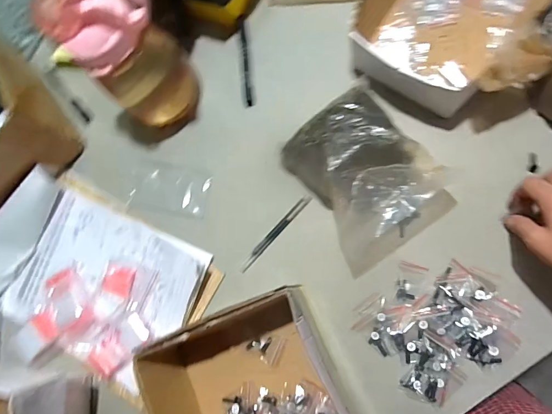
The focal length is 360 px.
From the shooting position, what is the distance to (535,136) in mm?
441

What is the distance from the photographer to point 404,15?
528mm

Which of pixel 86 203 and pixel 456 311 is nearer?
pixel 456 311

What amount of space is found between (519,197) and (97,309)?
57.0 centimetres

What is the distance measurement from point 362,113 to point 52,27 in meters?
0.35

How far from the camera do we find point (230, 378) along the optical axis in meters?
0.47

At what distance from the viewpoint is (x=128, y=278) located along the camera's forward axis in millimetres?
532

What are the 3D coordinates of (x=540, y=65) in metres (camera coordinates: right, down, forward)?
(0.291, -0.154, 0.394)

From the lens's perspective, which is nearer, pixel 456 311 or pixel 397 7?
pixel 456 311

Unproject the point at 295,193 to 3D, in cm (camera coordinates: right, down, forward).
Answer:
(3.0, -1.6, 52.8)

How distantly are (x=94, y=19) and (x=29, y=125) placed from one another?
0.18 meters

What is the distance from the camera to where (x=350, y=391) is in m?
0.43

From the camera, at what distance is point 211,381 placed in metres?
0.48

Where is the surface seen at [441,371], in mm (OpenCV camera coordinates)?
(200, 199, 404)

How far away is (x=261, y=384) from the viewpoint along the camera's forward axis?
1.507ft

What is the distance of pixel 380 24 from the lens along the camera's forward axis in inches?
20.80

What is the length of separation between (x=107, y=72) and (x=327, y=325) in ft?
1.30

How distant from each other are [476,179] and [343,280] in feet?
0.70

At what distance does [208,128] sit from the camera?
21.67 inches

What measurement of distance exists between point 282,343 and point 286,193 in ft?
0.69

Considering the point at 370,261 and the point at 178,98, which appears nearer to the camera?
the point at 370,261
